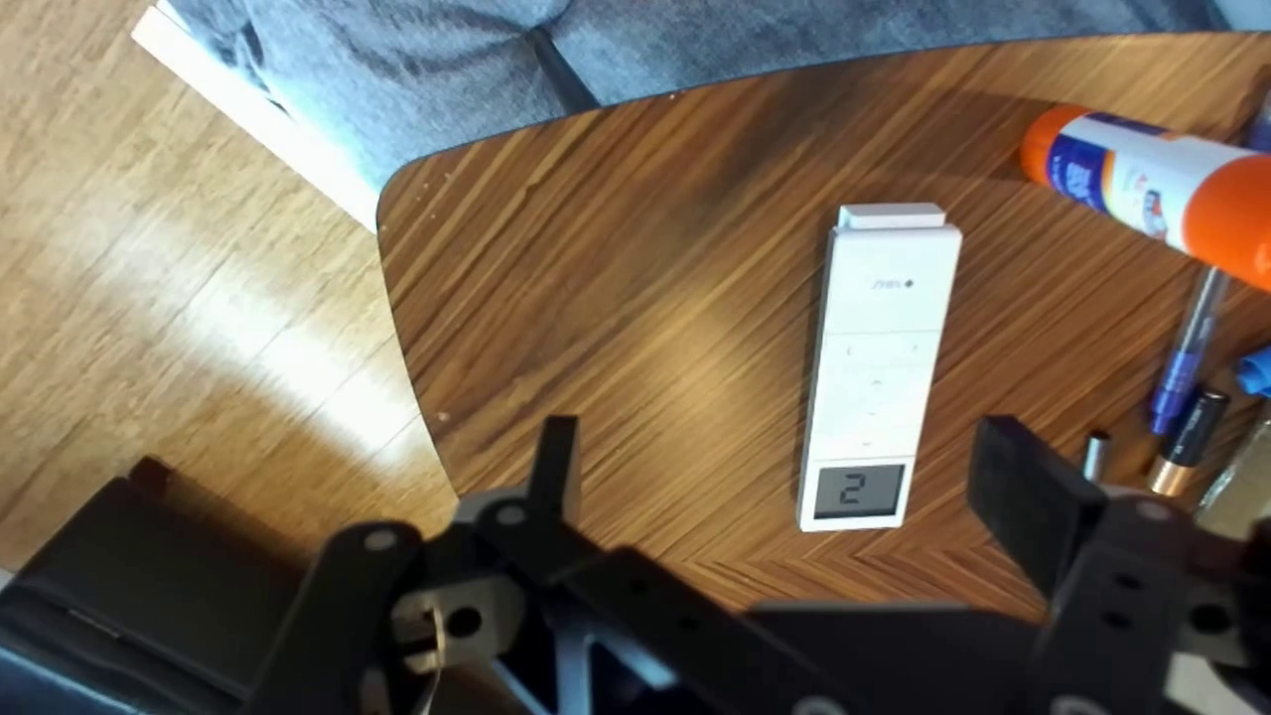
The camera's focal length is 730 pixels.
(1) Where along the depth axis is the glue stick at pixel <1142, 188>, counting from the camera, in centimetres? Use a full sentence.
Solution: The glue stick at pixel <1142, 188> has a depth from the camera of 19.0 centimeters.
(2) Width of the white remote at pixel <874, 387> greater than 6 centimeters? True or false?
Solution: False
(3) Please report the distance between the lens and the white remote at pixel <874, 387>. Use centimetres. Use a full sentence.
Solution: The range from the camera to the white remote at pixel <874, 387> is 27.5 centimeters.
